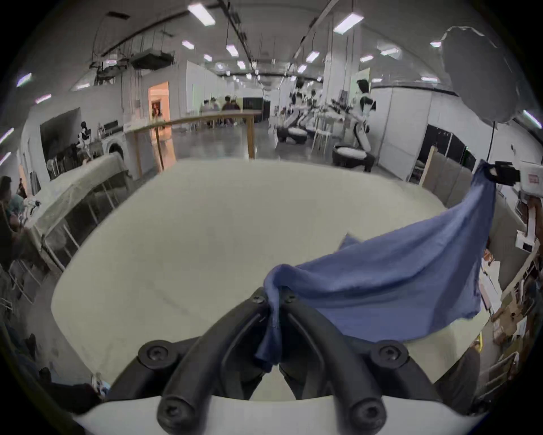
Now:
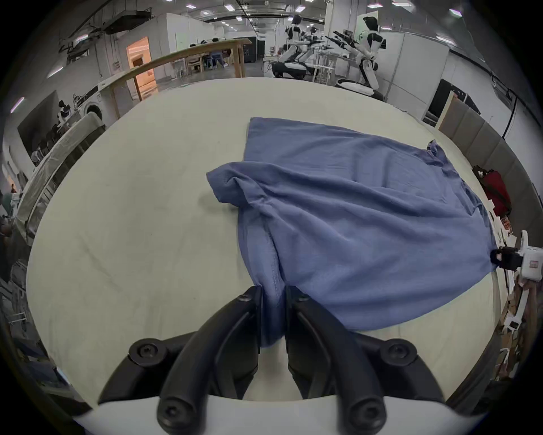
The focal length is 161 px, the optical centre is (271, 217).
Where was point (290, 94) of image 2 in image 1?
[295, 188]
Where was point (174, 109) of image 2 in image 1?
[208, 193]
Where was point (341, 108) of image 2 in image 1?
[332, 200]
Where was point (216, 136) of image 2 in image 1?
[249, 233]
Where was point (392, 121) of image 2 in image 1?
[373, 200]
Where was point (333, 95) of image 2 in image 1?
[327, 182]
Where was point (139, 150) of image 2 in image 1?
[191, 232]
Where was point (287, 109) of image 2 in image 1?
[293, 208]
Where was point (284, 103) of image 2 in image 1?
[291, 200]
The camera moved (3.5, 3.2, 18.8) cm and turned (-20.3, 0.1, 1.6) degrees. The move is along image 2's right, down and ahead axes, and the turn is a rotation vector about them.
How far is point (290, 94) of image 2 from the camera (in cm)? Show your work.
In image 1: (295, 188)
Lens distortion: too large to triangulate
Depth: about 42.3 cm
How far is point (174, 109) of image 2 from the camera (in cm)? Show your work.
In image 1: (208, 193)
Lens distortion: too large to triangulate
Depth: about 36.6 cm
